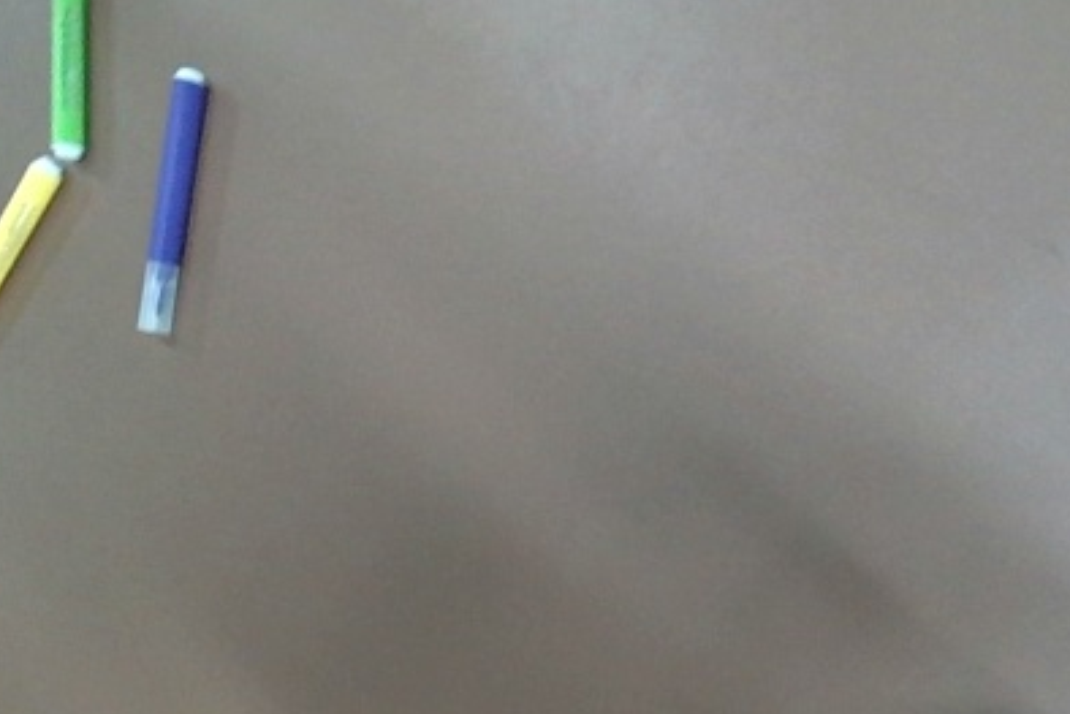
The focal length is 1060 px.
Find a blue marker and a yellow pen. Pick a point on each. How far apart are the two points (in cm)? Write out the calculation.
Blue marker: pixel (180, 150), depth: about 52.0 cm
Yellow pen: pixel (42, 177), depth: about 56.0 cm
Difference in the image plane: about 9.3 cm
Depth difference = 56.0 - 52.0 = 4.0 cm
Straight-line distance = sqrt(difference in the image plane^2 + depth difference^2) = sqrt(9.3^2 + 4.0^2) = 10.1 cm
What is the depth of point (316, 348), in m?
0.498
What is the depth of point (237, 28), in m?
0.521
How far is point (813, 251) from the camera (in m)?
0.406
